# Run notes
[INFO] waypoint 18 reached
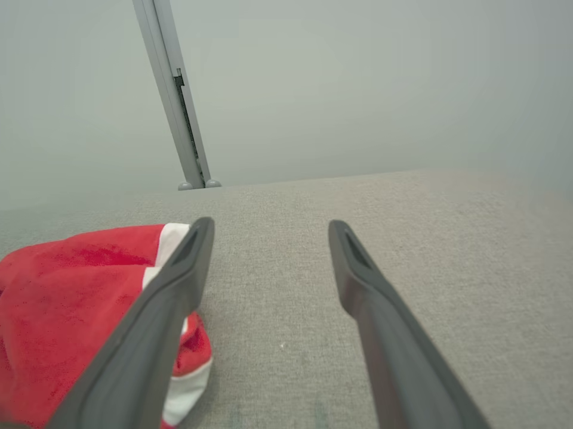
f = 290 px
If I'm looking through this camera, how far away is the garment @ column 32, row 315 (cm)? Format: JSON {"answer_cm": 17.4}
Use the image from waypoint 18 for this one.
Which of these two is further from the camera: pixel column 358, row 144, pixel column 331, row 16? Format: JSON {"answer": "pixel column 358, row 144"}
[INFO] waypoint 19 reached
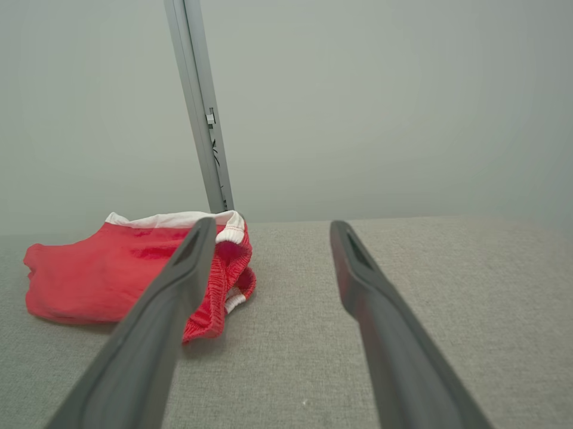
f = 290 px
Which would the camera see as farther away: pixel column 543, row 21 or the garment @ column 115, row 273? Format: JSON {"answer": "pixel column 543, row 21"}
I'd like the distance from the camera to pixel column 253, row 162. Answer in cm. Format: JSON {"answer_cm": 66.2}
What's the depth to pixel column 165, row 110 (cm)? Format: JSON {"answer_cm": 61.4}
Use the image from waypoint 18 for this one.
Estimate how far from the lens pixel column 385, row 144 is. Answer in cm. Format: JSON {"answer_cm": 66.4}
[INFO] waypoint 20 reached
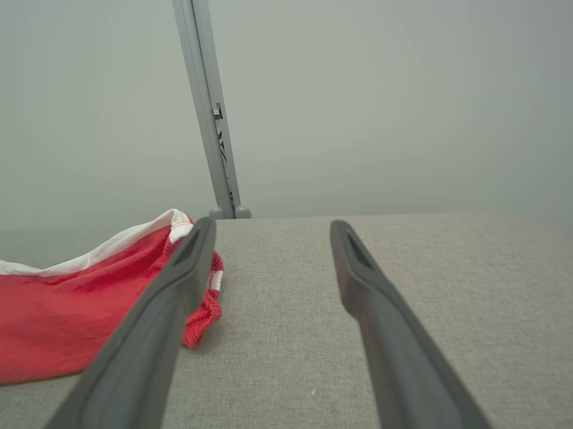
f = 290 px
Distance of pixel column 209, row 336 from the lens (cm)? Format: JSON {"answer_cm": 25.3}
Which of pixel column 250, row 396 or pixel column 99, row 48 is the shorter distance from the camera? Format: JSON {"answer": "pixel column 250, row 396"}
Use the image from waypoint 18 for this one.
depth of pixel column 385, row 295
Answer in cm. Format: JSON {"answer_cm": 7.6}
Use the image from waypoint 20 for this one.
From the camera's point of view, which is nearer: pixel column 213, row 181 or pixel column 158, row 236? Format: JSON {"answer": "pixel column 158, row 236"}
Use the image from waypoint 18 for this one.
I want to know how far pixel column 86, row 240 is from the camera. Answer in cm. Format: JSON {"answer_cm": 22.1}
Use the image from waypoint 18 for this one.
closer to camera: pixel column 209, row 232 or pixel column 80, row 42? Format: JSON {"answer": "pixel column 209, row 232"}
